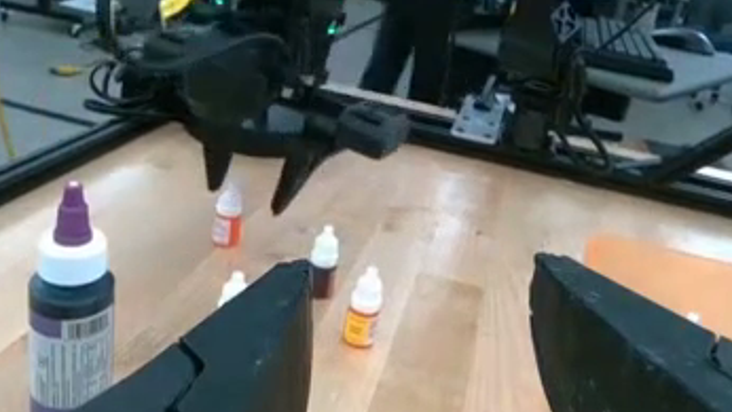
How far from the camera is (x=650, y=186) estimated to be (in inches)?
28.90

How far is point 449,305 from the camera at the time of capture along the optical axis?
0.472 metres

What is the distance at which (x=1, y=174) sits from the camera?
0.505 m

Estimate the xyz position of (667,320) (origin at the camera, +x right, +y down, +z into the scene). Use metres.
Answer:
(0.035, 0.013, 0.081)

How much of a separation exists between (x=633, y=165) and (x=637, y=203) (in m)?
0.055

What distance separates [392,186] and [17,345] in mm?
366

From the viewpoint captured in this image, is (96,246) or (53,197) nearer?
(96,246)

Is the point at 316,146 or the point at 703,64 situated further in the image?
the point at 703,64

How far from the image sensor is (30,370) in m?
0.294

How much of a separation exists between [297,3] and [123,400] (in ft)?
1.186

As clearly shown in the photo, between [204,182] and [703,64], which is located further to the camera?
[703,64]

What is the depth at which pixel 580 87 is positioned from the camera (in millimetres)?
733

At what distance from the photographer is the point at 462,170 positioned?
0.725 metres

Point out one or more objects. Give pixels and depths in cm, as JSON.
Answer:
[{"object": "purple bottle", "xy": [68, 305], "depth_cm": 27.8}]

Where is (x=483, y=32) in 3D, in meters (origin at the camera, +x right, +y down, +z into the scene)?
(0.196, -0.291, 1.133)

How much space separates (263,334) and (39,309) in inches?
9.33

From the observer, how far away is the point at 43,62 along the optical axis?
3.799 metres

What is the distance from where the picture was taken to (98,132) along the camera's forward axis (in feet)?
2.016
